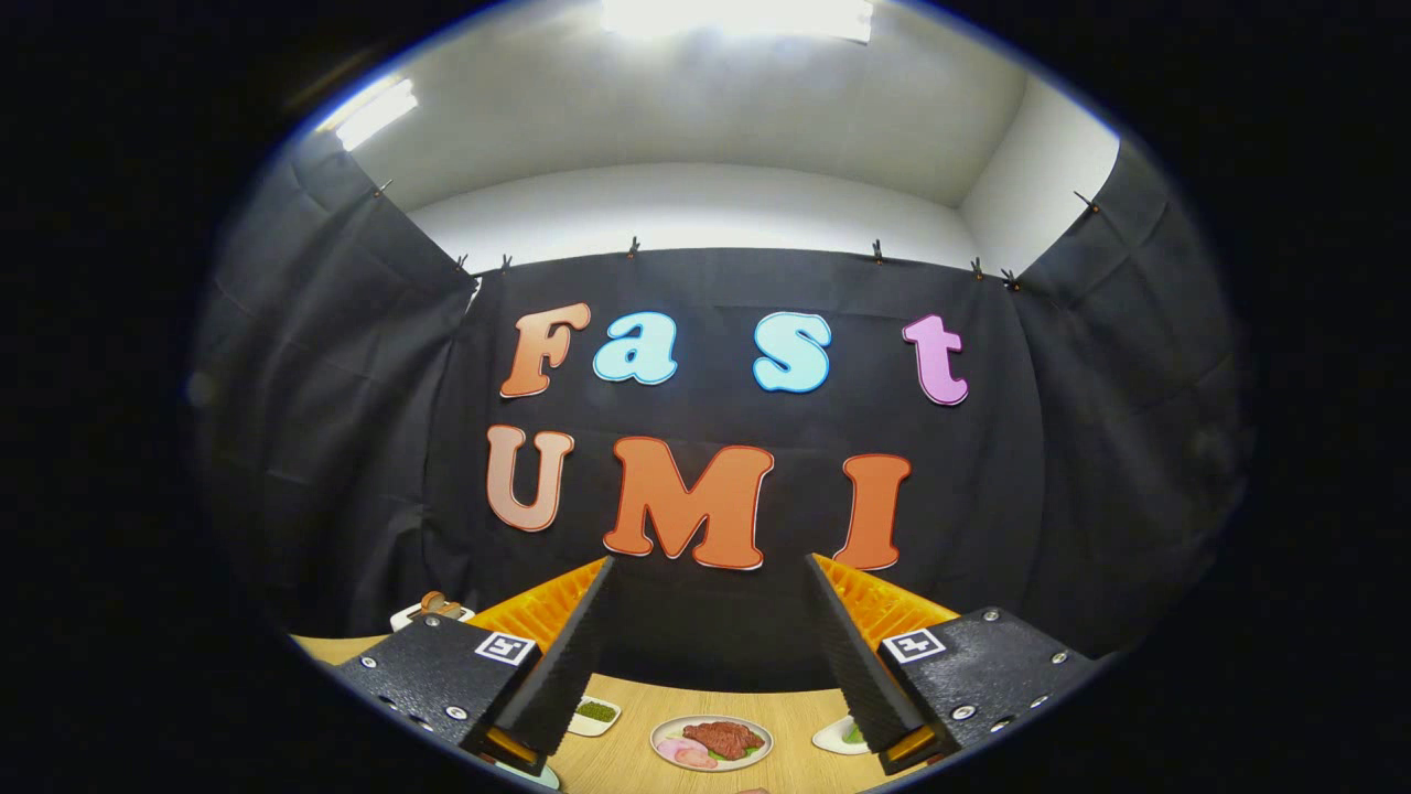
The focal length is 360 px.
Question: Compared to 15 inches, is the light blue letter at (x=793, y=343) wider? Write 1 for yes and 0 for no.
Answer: 0

